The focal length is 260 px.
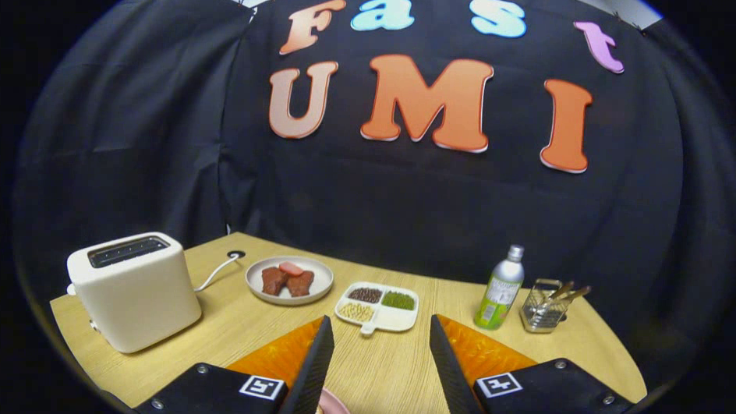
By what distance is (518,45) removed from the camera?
1.767 ft

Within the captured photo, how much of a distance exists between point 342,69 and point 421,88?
29.5 cm

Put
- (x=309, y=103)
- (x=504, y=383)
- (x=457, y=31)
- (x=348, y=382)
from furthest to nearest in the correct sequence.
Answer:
(x=309, y=103), (x=457, y=31), (x=348, y=382), (x=504, y=383)

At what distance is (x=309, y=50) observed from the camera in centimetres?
80.0

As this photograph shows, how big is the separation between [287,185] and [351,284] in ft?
1.829

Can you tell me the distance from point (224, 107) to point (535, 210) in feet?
4.406

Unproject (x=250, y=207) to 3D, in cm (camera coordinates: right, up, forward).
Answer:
(-52.7, 0.0, 106.5)

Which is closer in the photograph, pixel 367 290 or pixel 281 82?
pixel 367 290

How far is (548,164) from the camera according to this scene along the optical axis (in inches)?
22.97

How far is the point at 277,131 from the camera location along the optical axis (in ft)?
2.988

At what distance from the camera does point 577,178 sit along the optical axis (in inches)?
21.75

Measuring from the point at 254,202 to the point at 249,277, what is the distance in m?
0.612

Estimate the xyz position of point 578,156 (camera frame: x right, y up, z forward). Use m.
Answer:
(0.603, 0.177, 0.540)

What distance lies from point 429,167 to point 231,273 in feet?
2.068

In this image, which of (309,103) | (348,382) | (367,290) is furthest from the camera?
(309,103)

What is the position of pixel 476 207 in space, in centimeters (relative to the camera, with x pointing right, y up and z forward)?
(30.8, -0.1, 68.2)

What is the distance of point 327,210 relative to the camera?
0.877 metres

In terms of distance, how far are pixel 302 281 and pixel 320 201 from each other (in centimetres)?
40.3

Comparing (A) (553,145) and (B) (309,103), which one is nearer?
(A) (553,145)

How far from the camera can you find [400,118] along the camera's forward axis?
2.366ft

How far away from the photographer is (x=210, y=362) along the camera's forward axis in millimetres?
259

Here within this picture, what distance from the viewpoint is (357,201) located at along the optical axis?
0.824 metres
